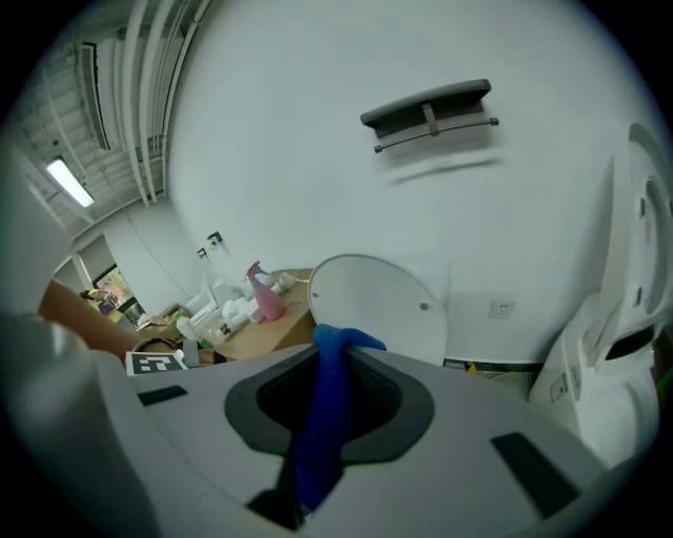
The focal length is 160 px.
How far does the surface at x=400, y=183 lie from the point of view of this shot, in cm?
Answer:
40.4 centimetres
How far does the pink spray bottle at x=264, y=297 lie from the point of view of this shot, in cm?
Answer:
51.7 centimetres
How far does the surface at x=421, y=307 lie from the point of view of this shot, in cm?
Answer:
25.9 centimetres
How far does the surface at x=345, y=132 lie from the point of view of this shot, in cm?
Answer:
39.1 centimetres
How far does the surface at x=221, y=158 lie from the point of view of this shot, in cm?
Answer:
72.7 centimetres
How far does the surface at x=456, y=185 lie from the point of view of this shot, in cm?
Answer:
32.7 centimetres
